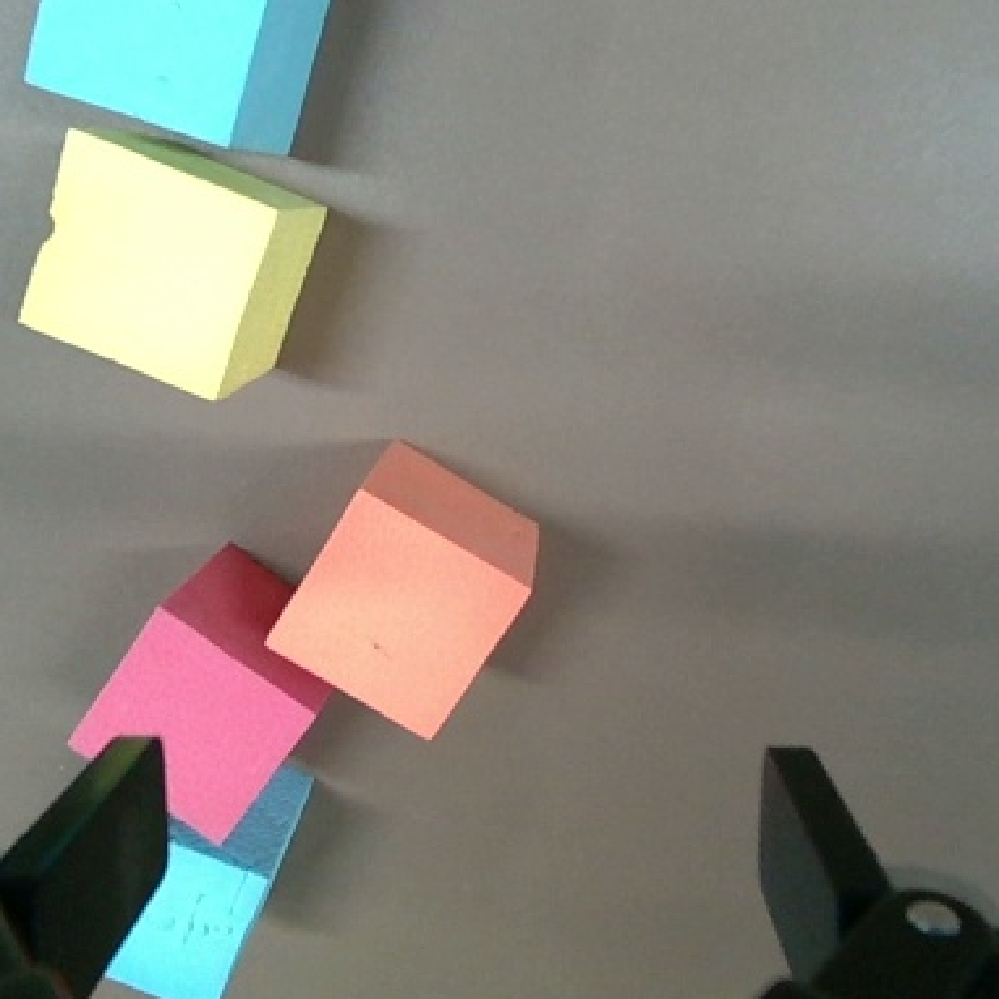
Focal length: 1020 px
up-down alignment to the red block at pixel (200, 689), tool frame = 3.6 cm down
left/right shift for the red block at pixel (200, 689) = 9.3 cm to the left
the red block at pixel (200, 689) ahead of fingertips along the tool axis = 14.9 cm
